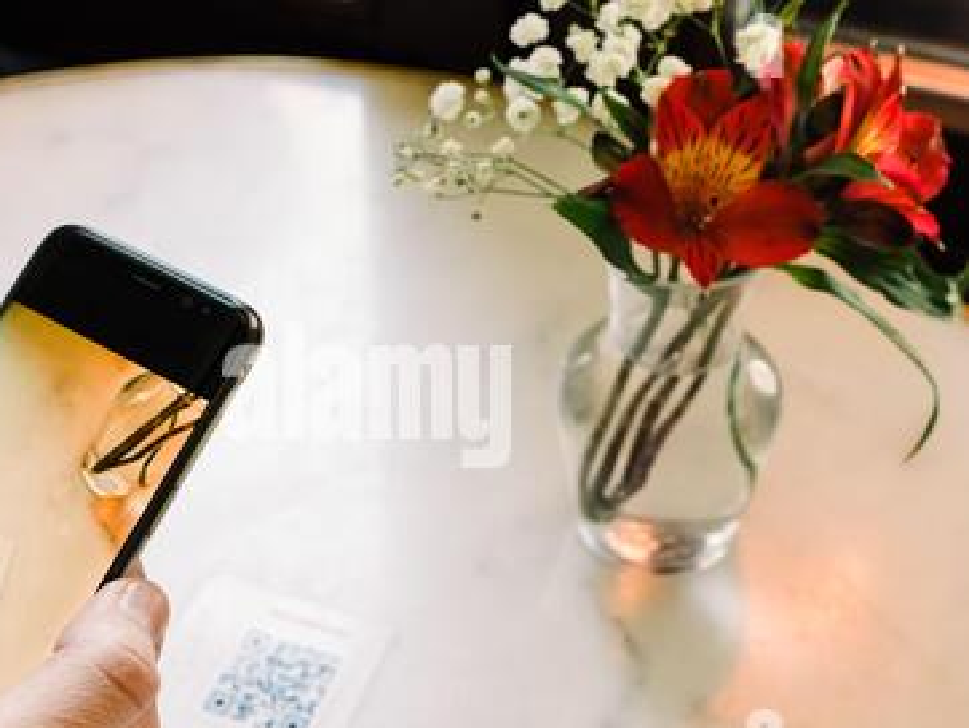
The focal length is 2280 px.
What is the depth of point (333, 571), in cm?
96.4
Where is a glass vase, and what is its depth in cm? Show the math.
Pixel: (667, 421)
Edges: (657, 568), (678, 282)
Size in pixels = sqrt((678 - 657)^2 + (568 - 282)^2) = 287 px
True size ≈ 11.6 cm
Distance from the camera = focal length * true size / size in pixels = 2280 * 11.6 / 287 = 92.2 cm
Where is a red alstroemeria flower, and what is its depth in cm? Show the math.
Pixel: (713, 183)
Edges: (662, 97), (758, 266)
Size in pixels = sqrt((758 - 662)^2 + (266 - 97)^2) = 194 px
True size ≈ 6.9 cm
Distance from the camera = focal length * true size / size in pixels = 2280 * 6.9 / 194 = 81.1 cm
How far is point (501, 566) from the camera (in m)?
0.960
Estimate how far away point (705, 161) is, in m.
0.809
